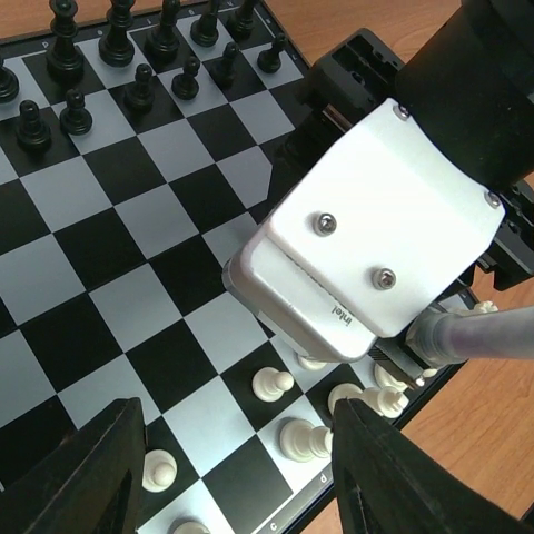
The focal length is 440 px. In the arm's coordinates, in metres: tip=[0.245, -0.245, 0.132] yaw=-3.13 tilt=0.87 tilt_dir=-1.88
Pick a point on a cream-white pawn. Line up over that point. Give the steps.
Cream-white pawn: pixel (159, 464)
Where the gripper would land: (154, 433)
Offset right in the picture: about 0.002 m
Offset up in the picture: about -0.012 m
Picture right, in the arm's axes = (cos(yaw), sin(yaw)) = (cos(-3.13), sin(-3.13)) = (-1.000, -0.012)
Picture up, in the arm's axes = (-sin(yaw), cos(yaw)) = (0.012, -1.000)
Move = offset right * picture right + offset up * picture up = 0.002 * (-1.000, -0.012) + (-0.012) * (0.012, -1.000) = (-0.002, 0.012) m
New position = tip + move = (0.245, -0.245) + (-0.002, 0.012) = (0.243, -0.233) m
Length of the move = sqrt((-0.002)^2 + 0.012^2) = 0.012 m
Lined up before the move (within 0.02 m)? 0.012 < 0.02, so yes
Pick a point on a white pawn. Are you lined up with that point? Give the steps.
White pawn: pixel (270, 383)
Where the gripper would land: (154, 433)
Offset right in the picture: about 0.049 m
Offset up in the picture: about 0.022 m
Picture right, in the arm's axes = (cos(yaw), sin(yaw)) = (cos(-3.13), sin(-3.13)) = (-1.000, -0.012)
Picture up, in the arm's axes = (-sin(yaw), cos(yaw)) = (0.012, -1.000)
Move = offset right * picture right + offset up * picture up = 0.049 * (-1.000, -0.012) + 0.022 * (0.012, -1.000) = (-0.049, -0.023) m
New position = tip + move = (0.245, -0.245) + (-0.049, -0.023) = (0.196, -0.268) m
Length of the move = sqrt((-0.049)^2 + (-0.023)^2) = 0.054 m
Lined up (within 0.02 m)? 0.054 >= 0.02, so no
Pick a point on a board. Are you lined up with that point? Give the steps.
Board: pixel (53, 288)
Where the gripper would land: (154, 433)
Offset right in the picture: about -0.048 m
Offset up in the picture: about 0.060 m
Picture right, in the arm's axes = (cos(yaw), sin(yaw)) = (cos(-3.13), sin(-3.13)) = (-1.000, -0.012)
Picture up, in the arm's axes = (-sin(yaw), cos(yaw)) = (0.012, -1.000)
Move = offset right * picture right + offset up * picture up = -0.048 * (-1.000, -0.012) + 0.060 * (0.012, -1.000) = (0.049, -0.059) m
New position = tip + move = (0.245, -0.245) + (0.049, -0.059) = (0.294, -0.304) m
Length of the move = sqrt(0.049^2 + (-0.059)^2) = 0.077 m
Lined up (within 0.02 m)? 0.077 >= 0.02, so no
